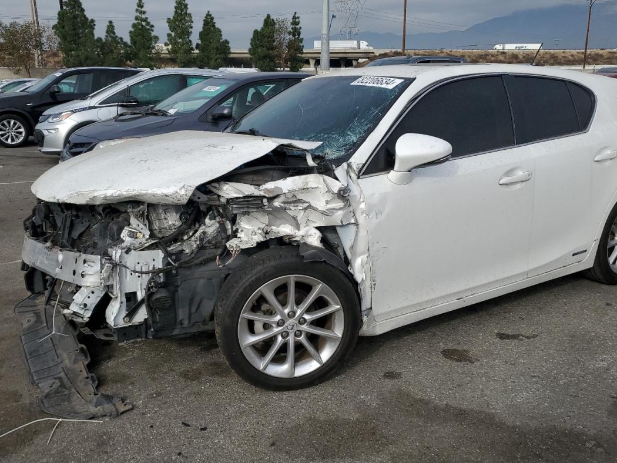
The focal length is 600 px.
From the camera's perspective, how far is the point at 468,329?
4064 millimetres

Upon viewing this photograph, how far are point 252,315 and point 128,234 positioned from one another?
76 cm

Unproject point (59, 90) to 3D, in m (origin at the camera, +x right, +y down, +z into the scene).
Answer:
(-5.77, -3.25, 14.13)

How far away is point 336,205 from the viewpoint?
3193mm

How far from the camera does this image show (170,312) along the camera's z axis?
314 centimetres

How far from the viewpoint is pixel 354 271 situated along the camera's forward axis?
329cm

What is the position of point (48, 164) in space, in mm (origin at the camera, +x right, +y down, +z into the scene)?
(-5046, -1294, 11839)

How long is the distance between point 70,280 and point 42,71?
38245mm

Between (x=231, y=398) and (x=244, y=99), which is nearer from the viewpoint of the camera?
(x=231, y=398)

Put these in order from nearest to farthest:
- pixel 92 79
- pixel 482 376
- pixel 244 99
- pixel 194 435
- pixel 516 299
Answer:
1. pixel 194 435
2. pixel 482 376
3. pixel 516 299
4. pixel 244 99
5. pixel 92 79

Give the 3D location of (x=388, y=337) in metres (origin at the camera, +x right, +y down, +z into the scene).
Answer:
(0.53, 0.71, 3.97)

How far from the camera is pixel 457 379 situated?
134 inches

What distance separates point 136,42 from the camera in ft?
154

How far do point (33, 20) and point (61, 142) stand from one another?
29647 mm

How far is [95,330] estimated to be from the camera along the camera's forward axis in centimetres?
327

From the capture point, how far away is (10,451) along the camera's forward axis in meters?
2.79

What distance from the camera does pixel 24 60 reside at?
3593 centimetres

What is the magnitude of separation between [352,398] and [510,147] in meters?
1.91

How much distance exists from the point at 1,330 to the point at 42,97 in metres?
11.5

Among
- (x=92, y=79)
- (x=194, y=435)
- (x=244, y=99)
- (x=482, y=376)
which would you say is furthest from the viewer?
(x=92, y=79)

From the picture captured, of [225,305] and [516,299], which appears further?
[516,299]

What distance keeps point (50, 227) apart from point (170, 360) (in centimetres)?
104
